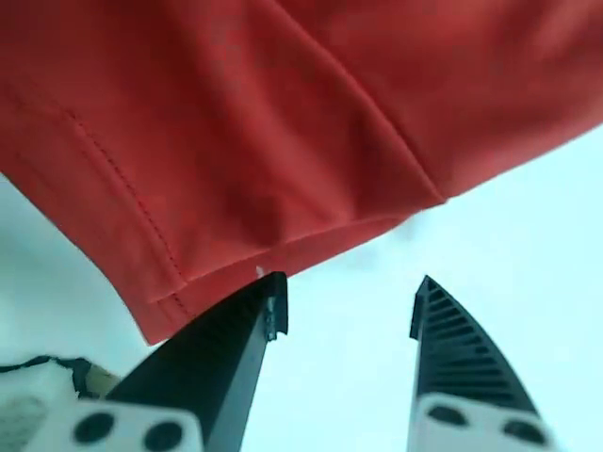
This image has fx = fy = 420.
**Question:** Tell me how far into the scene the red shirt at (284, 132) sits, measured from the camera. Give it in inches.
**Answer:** 4.6 in.

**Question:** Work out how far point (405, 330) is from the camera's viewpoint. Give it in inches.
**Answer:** 6.0 in.

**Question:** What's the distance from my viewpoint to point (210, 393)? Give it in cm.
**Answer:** 8.3 cm.

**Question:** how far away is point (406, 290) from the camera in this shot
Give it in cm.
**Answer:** 14.3 cm.

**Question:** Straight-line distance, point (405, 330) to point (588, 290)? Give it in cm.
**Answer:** 6.0 cm.

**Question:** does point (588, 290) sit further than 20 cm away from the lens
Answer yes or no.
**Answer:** No.

